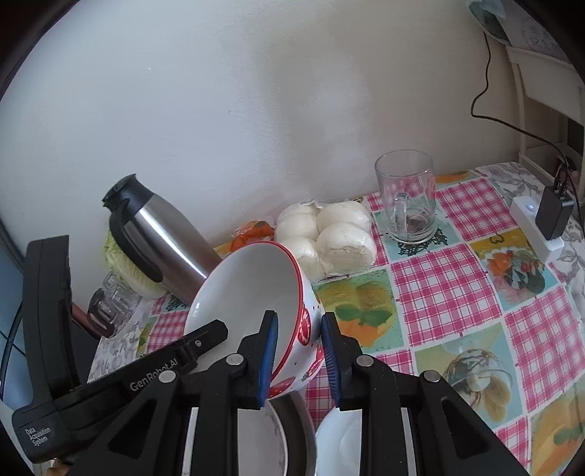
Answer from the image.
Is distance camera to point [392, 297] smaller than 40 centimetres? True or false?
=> true
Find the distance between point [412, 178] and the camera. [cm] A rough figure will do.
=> 22
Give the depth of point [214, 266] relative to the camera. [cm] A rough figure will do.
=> 41
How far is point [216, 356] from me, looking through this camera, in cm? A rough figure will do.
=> 16
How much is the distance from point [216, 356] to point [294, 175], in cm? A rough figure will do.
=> 38
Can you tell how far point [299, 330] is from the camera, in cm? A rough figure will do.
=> 10
